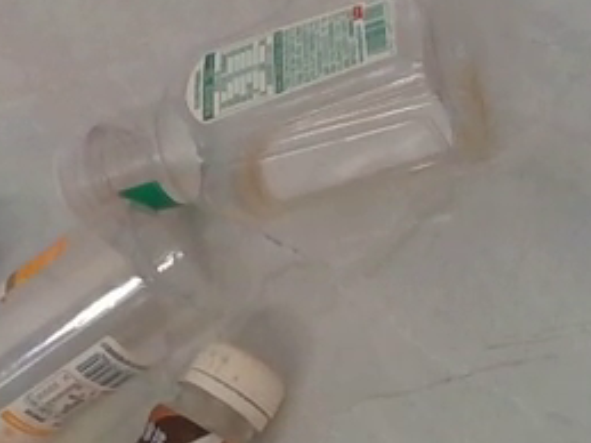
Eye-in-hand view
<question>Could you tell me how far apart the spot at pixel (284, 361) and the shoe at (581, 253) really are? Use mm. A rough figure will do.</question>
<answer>I can't spot any shoe.</answer>
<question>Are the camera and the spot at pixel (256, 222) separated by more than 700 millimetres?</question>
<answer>no</answer>
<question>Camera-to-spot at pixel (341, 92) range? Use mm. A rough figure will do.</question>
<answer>Roughly 290 millimetres.</answer>
